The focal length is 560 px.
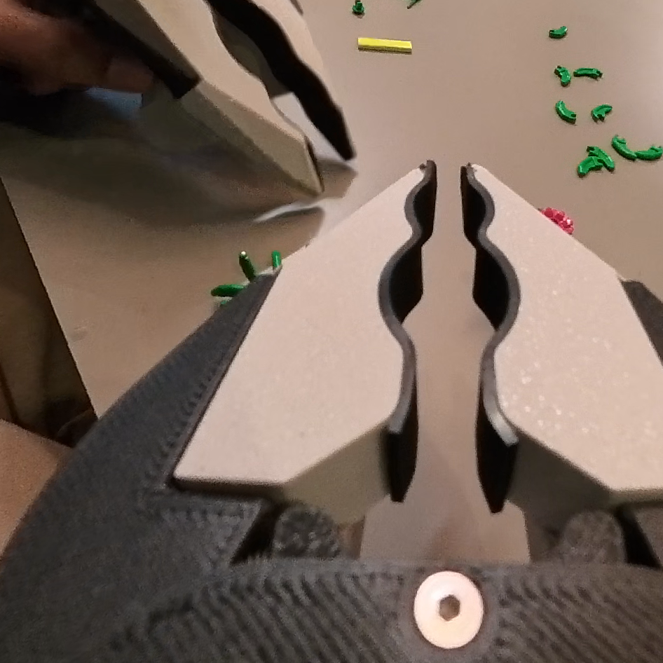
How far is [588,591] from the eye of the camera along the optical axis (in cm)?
5.3

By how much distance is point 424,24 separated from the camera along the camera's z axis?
1.087 ft

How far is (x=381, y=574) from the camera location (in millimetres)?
58

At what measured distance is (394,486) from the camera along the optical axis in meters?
0.083

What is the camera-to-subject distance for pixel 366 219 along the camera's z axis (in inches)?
4.27

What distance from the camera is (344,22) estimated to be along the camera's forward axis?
0.326m

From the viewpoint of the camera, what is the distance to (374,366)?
0.266ft

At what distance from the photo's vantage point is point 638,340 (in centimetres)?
7.7

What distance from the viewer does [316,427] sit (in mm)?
76
